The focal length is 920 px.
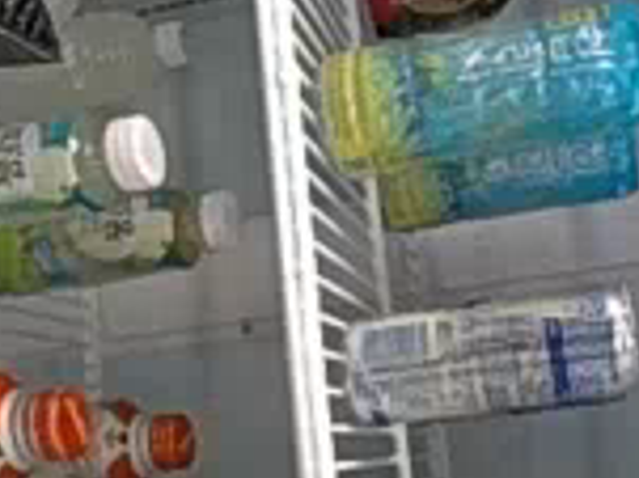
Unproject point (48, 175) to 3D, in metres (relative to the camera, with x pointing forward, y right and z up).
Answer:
(0.501, -0.142, 0.032)

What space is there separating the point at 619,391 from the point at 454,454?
308 millimetres

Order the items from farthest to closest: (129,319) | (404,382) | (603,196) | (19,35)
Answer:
(129,319), (603,196), (404,382), (19,35)

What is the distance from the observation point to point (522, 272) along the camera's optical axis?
70.1cm

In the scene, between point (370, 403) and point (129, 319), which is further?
point (129, 319)

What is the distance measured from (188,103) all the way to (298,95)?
404 mm

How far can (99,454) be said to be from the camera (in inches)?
22.91

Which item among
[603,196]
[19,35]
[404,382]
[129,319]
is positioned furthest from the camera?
[129,319]

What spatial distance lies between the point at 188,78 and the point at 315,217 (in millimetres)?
393

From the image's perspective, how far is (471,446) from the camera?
689mm

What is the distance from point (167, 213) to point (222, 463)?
232 mm

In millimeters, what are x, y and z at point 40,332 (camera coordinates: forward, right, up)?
(745, -221, -76)

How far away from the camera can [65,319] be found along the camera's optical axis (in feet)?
2.51

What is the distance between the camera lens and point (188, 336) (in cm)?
76.2

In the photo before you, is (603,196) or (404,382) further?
(603,196)

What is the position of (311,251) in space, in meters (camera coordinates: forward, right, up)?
(0.394, -0.003, -0.006)

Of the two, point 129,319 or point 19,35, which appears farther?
point 129,319

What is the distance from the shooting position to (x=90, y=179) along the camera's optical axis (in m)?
0.51

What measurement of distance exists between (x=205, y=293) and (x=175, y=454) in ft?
0.65

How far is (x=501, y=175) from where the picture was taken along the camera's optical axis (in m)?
0.56

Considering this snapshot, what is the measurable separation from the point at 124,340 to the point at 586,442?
15.07 inches

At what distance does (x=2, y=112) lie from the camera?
26.52 inches

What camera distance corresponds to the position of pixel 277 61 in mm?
415
